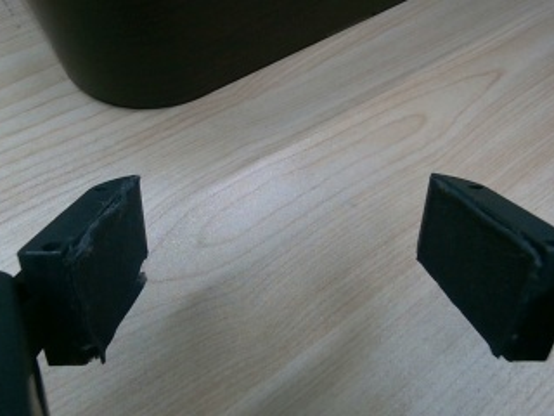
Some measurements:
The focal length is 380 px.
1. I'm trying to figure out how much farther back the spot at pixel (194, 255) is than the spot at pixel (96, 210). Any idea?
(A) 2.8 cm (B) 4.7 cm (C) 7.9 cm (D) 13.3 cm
(B) 4.7 cm
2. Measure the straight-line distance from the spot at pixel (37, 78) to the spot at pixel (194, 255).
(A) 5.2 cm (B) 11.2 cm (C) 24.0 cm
(B) 11.2 cm
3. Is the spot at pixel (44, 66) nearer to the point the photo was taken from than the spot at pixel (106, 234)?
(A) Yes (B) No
(B) No
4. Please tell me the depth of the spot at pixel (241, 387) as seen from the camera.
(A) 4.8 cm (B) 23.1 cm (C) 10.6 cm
(C) 10.6 cm
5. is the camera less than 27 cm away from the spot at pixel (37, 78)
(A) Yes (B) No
(A) Yes
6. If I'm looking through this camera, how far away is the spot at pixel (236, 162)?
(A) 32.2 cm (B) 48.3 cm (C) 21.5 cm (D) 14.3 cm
(D) 14.3 cm
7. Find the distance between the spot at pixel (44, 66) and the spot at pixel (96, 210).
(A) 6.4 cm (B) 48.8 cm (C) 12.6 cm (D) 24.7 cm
(C) 12.6 cm
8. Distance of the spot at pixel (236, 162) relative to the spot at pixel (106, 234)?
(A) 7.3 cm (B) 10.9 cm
(A) 7.3 cm
